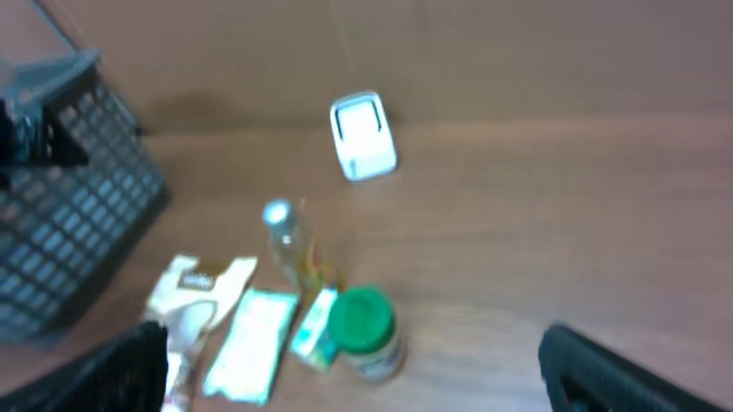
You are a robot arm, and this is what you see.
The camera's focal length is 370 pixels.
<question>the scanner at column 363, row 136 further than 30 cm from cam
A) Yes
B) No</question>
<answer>A</answer>
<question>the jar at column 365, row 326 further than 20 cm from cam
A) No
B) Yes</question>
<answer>B</answer>
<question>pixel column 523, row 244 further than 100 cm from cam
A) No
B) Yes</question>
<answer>A</answer>
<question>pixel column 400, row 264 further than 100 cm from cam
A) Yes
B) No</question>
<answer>B</answer>
